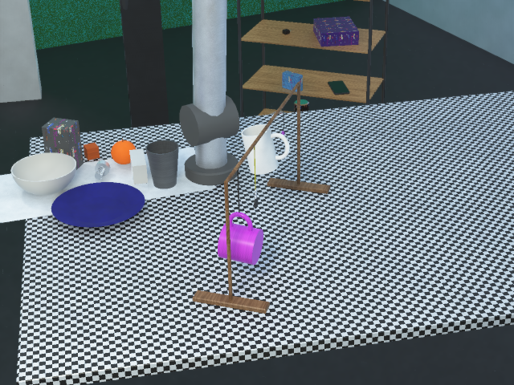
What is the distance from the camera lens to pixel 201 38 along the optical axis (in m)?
2.206

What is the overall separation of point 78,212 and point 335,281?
2.238 feet

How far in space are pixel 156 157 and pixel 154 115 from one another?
2.139 metres

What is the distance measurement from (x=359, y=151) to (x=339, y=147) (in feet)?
0.197

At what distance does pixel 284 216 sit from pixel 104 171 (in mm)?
519

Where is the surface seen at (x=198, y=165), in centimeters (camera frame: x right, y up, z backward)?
(-15.2, 7.0, -240.2)

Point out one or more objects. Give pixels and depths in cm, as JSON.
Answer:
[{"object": "box", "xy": [63, 138], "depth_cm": 241.2}]

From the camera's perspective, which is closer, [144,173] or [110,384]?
[144,173]

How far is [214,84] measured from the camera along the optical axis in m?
2.271

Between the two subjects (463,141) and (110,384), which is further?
(110,384)

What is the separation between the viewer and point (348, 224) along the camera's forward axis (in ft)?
7.196

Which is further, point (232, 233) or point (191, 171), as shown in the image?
point (191, 171)

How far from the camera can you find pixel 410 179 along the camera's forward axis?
7.848ft

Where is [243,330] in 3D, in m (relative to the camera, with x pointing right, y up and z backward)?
(-0.026, -0.275, -1.839)

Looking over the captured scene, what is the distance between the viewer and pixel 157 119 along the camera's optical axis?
4.436m

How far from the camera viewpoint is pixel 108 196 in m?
2.334

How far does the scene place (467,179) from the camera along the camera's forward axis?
2.385 m

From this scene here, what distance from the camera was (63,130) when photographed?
2401mm
